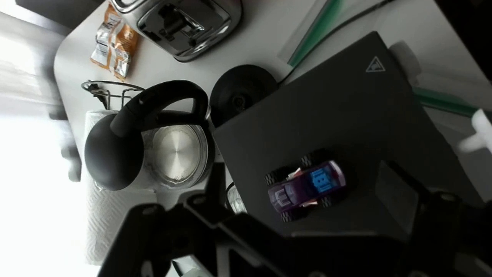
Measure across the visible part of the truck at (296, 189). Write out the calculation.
True size ≈ 6.8 cm
Edge pixels: (271, 202), (341, 169)
Apparent size = √((341 - 271)² + (202 - 169)²) = 77 px
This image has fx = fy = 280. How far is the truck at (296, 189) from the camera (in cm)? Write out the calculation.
Distance = focal length · true size / apparent size = 280 · 6.8 / 77 = 24.7 cm
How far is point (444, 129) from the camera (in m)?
0.416
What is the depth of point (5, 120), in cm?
63.0
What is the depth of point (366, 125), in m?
0.266
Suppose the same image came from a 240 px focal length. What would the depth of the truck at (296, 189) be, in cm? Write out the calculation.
Distance = focal length · true size / apparent size = 240 · 6.8 / 77 = 21.2 cm
